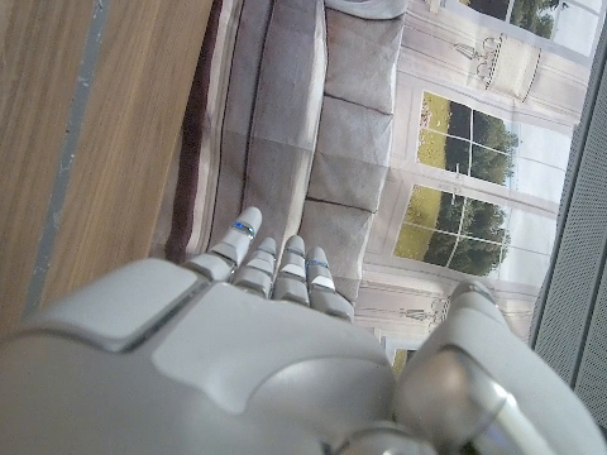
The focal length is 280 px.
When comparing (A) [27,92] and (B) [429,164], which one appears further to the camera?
(B) [429,164]

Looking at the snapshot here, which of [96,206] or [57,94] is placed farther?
[96,206]

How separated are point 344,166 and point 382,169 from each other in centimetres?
7.7

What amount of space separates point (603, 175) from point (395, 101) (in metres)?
1.225

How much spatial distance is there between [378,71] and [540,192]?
1.515 feet

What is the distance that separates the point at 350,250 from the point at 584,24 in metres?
0.747

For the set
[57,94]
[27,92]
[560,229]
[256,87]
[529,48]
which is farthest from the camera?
[560,229]

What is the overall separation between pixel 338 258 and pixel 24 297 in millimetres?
445

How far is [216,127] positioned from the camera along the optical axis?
54.8cm

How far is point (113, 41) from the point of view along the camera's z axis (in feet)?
1.048

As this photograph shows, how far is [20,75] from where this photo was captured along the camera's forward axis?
231 millimetres

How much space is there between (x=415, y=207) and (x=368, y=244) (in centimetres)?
12.3

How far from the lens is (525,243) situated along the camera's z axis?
0.599 meters

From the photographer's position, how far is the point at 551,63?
59.7 cm

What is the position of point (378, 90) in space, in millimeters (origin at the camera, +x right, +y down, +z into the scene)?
(157, -259, 565)

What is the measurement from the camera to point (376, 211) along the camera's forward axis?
57.8cm

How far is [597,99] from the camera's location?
3.724 ft

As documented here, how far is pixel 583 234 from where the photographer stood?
3.534 feet

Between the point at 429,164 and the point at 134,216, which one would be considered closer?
the point at 134,216

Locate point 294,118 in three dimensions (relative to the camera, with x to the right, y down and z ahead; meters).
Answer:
(-0.013, -0.189, 0.544)

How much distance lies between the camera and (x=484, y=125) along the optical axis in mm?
592

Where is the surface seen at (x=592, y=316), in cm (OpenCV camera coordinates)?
(120.5, 34.4, 99.1)

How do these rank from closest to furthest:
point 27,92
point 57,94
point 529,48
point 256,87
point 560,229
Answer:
1. point 27,92
2. point 57,94
3. point 256,87
4. point 529,48
5. point 560,229
